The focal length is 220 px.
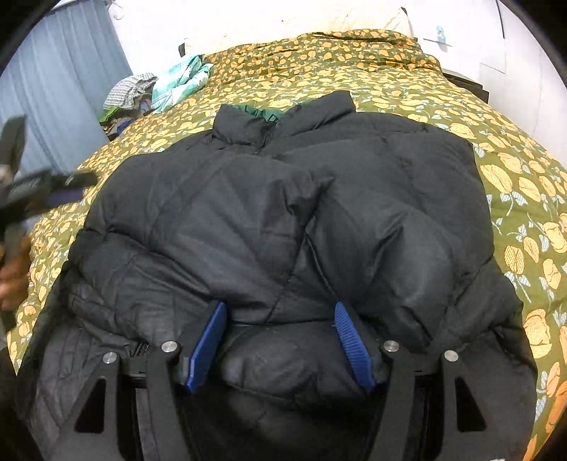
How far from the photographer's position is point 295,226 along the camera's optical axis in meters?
0.12

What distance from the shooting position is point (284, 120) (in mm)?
244

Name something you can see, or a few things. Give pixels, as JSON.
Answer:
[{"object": "blue curtain", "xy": [60, 71]}, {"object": "black puffer jacket", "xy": [372, 184]}]

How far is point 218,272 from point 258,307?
1.11 inches

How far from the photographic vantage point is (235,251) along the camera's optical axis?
0.12 m

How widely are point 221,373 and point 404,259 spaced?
4.05 inches

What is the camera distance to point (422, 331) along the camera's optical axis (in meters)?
0.08

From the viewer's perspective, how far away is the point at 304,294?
11.2 cm

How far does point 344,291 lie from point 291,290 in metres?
0.03

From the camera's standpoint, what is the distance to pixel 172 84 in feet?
3.20

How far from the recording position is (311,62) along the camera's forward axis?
745 millimetres

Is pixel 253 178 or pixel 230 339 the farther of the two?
pixel 253 178

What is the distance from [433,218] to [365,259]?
0.214ft

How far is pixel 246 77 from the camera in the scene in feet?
2.70

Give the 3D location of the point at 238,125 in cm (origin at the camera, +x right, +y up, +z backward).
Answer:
(-5.6, 16.2, -26.2)

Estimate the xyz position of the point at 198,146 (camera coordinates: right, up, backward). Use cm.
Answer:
(-11.3, 13.4, -26.6)

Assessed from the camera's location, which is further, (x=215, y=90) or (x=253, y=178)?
(x=215, y=90)
